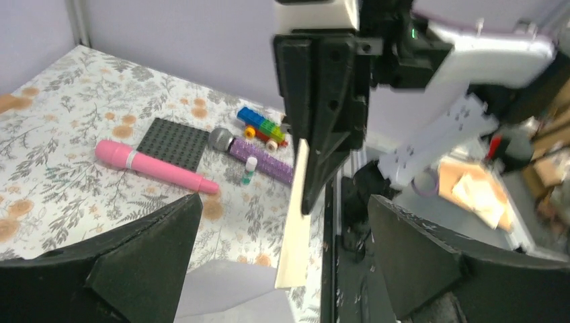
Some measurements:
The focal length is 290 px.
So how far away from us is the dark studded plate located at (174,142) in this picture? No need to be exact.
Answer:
~627 mm
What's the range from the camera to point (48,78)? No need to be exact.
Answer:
~646 mm
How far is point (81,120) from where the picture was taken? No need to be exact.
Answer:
~603 mm
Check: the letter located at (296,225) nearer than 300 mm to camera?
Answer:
yes
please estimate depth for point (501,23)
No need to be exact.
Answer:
~640 mm
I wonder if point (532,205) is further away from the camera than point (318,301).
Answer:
yes
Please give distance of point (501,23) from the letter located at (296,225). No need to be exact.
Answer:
~740 mm
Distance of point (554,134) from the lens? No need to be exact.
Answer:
~2374 mm
